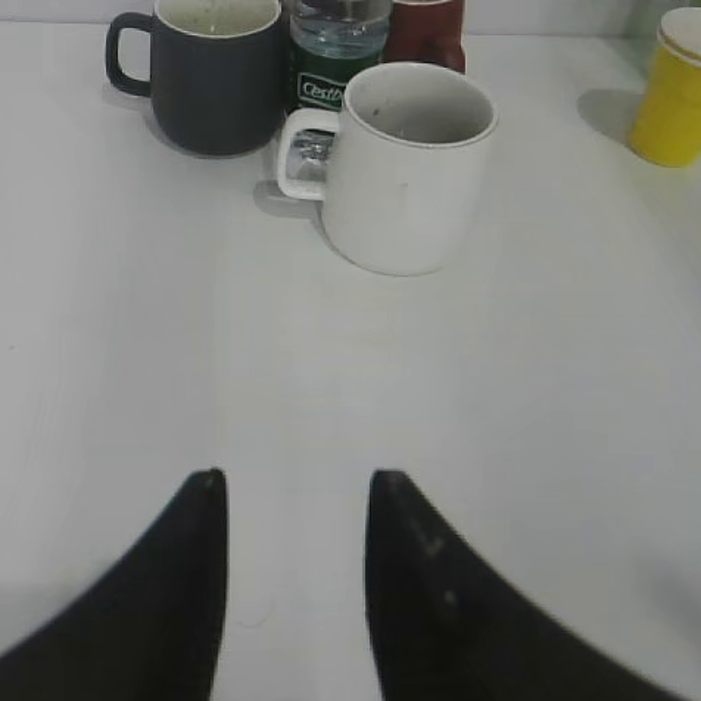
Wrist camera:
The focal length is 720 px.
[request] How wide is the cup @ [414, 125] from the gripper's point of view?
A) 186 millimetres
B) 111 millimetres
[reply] B
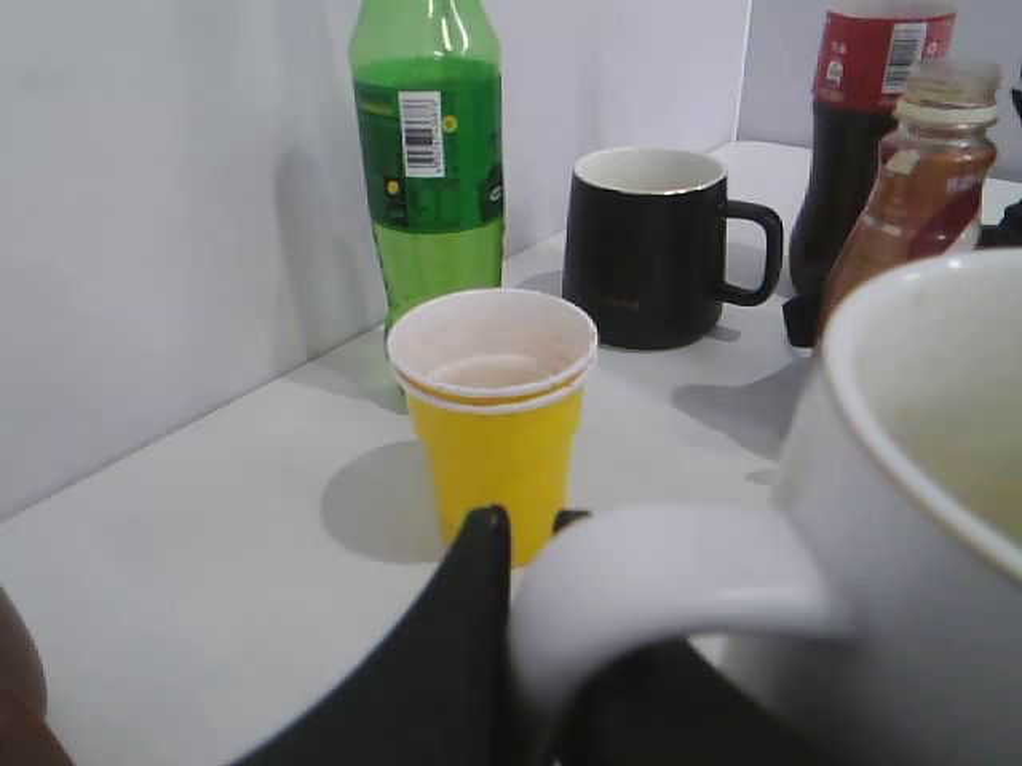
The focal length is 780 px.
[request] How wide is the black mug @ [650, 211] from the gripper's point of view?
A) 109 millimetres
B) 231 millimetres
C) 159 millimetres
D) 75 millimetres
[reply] A
